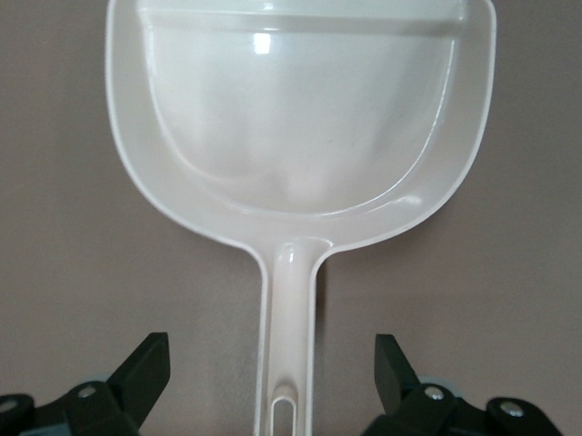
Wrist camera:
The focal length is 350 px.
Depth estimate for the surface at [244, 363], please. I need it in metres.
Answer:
Approximately 0.270 metres.
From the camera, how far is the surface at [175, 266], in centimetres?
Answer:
Estimated at 26.2 centimetres.
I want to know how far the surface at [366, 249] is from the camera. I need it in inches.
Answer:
About 10.1 inches from the camera.
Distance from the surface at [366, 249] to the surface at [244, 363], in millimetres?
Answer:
Somewhere around 128 millimetres.
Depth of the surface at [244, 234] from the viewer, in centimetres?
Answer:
Somewhere near 20.3 centimetres.
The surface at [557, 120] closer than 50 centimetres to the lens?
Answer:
Yep
